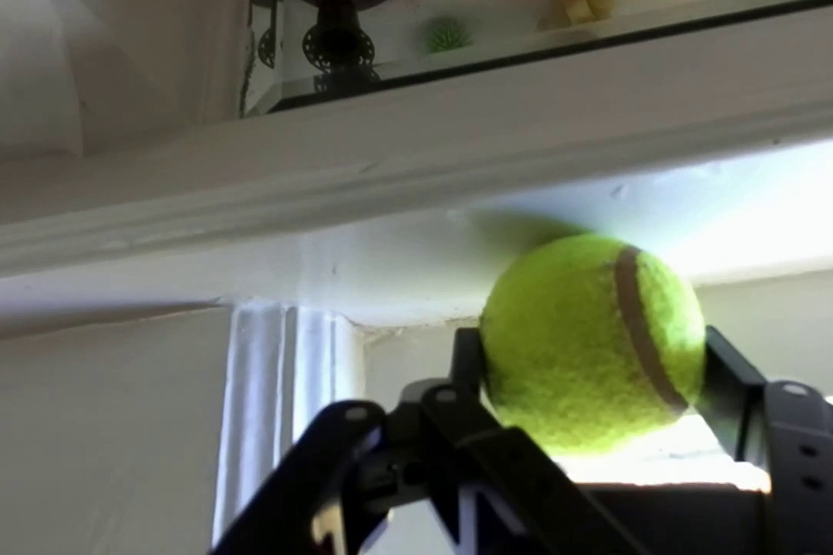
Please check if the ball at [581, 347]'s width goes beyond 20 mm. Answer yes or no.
yes
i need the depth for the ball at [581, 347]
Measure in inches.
5 in
